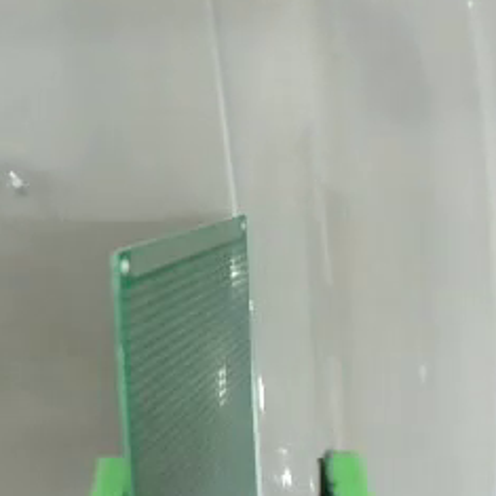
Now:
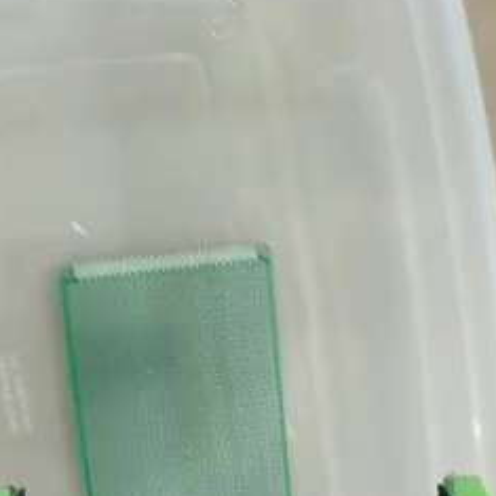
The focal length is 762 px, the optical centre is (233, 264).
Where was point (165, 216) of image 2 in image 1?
[142, 166]
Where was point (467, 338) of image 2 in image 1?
out of view
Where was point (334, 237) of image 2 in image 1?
[367, 204]
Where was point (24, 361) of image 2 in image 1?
out of view
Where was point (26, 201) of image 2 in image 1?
out of view
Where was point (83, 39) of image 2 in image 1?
out of view
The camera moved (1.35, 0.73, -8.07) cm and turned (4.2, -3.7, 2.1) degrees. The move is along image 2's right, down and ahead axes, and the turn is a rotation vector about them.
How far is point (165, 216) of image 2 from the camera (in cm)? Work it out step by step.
Same point in image 1: (142, 166)
Lens distortion: small
With the camera's turn undone = (142, 166) rotated by (-4.2, 3.7, -2.1) degrees = (190, 225)
Shift in x = 190 - 165 = 25 px
Pixels from centre = 190 - 233 = -43 px
Depth = (focal length · move right - pixels from centre · move ahead) / shift = (762 · 1.35 - (-43) · (-8.07)) / 25 = (1028.7 - 347.01) / 25 = 681.69 / 25 = 27.3 cm
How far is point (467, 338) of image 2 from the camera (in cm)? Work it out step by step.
Same point in image 1: out of view, so can't triangulate
Estimated depth ≈ 21.2 cm
